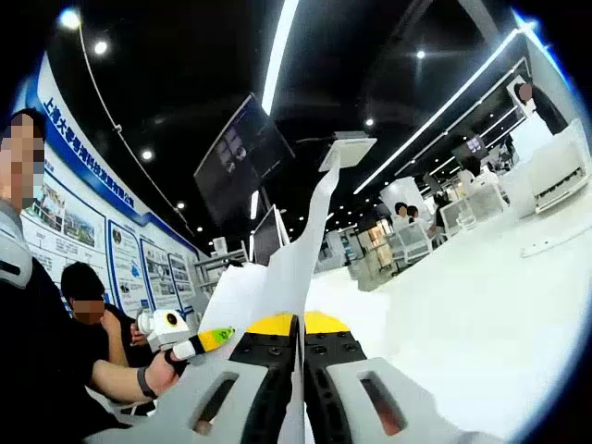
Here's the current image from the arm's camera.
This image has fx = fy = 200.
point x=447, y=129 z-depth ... 3.54 m
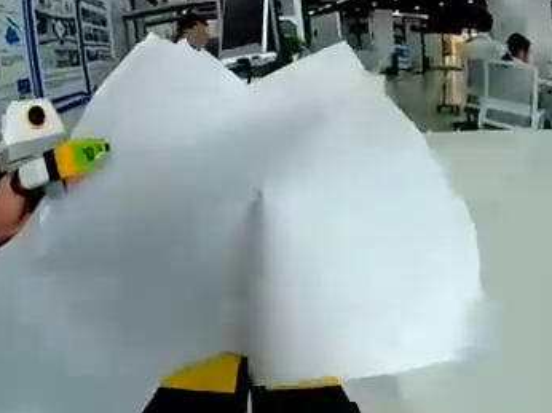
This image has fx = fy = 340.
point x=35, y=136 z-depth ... 0.27 m
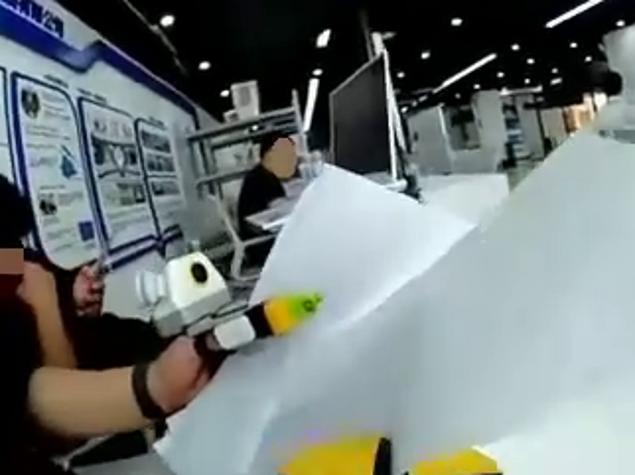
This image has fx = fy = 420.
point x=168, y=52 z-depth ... 4.31 m
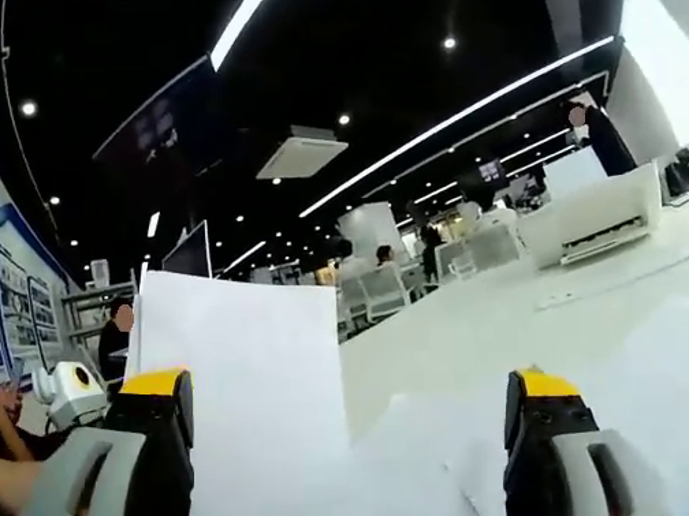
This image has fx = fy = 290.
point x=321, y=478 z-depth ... 0.18 m
